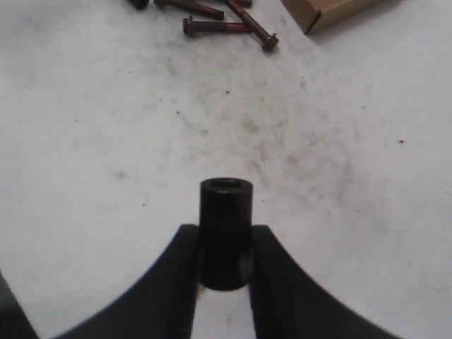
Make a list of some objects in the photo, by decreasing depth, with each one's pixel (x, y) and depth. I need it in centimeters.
- rusty bolt: [270, 42], 35.6 cm
- rusty bolt: [191, 27], 35.2 cm

